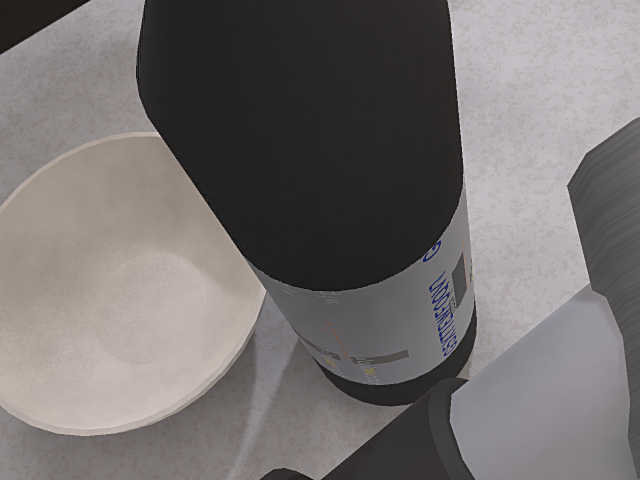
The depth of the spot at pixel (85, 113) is 53 cm.
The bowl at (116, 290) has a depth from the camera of 47 cm.
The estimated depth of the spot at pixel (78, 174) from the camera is 46 cm.
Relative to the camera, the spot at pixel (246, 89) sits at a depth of 19 cm.
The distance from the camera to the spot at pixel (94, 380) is 44 cm.
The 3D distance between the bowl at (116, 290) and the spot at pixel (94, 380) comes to 5 cm.
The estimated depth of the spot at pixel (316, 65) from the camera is 19 cm.
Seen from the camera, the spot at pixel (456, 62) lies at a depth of 49 cm.
